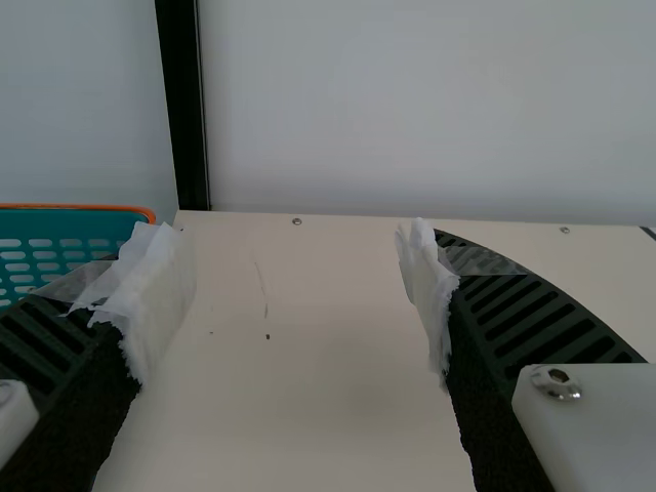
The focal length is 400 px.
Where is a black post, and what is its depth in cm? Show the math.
Position in the image: (183, 101)
Edge pixels: (167, 105), (203, 103)
Span in the image = sqrt((203 - 167)^2 + (105 - 103)^2) = 36 px
Physical span ≈ 4.4 cm
Distance from the camera = focal length * physical span / span in the image = 400 * 4.4 / 36 = 48.9 cm
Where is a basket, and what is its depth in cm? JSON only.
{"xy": [91, 229], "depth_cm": 48.9}
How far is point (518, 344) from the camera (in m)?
0.081
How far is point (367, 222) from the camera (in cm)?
60.7
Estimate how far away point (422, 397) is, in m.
0.399
